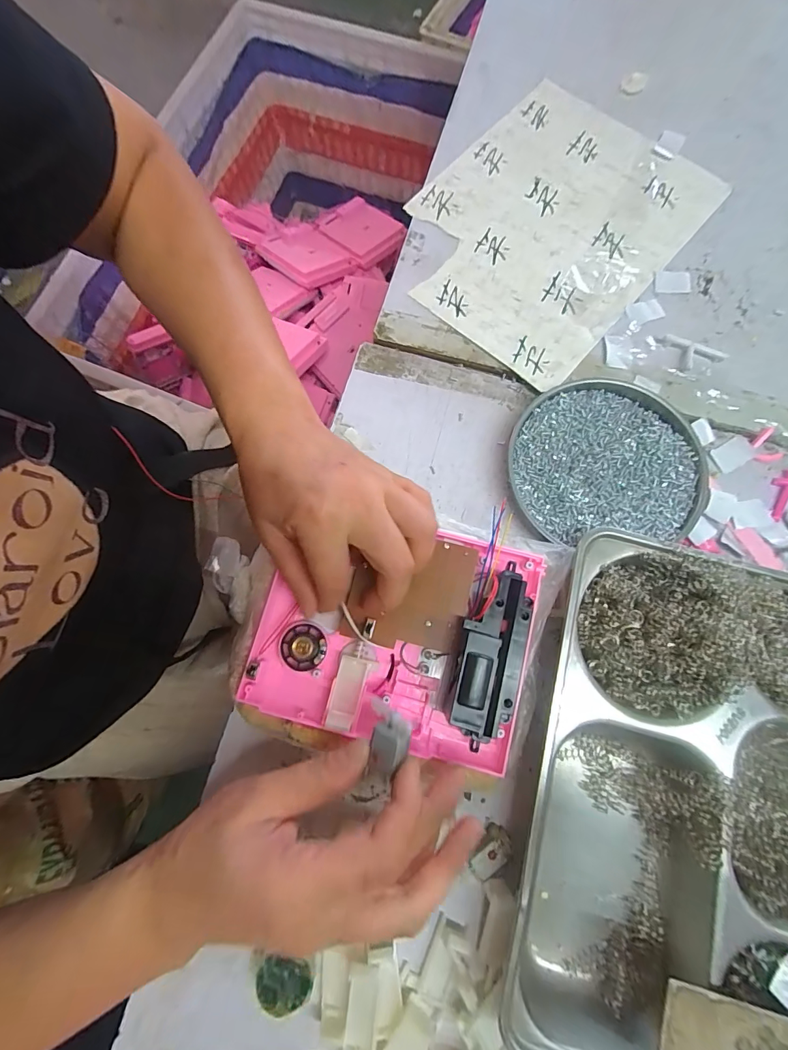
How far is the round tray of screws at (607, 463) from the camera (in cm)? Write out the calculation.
Edge pixels: (506, 463), (708, 463)
Actual size ≈ 14.9 cm
Size in the image = 708 - 506 = 202 px
Focal length ≈ 430 px
Distance = focal length × actual size / size in the image = 430 × 14.9 / 202 = 31.7 cm
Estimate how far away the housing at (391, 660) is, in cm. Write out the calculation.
Edge pixels: (252, 625), (524, 678)
Actual size ≈ 16.7 cm
Size in the image = √((524 - 252)² + (678 - 625)²) = 277 px
Distance = focal length × actual size / size in the image = 430 × 16.7 / 277 = 25.9 cm
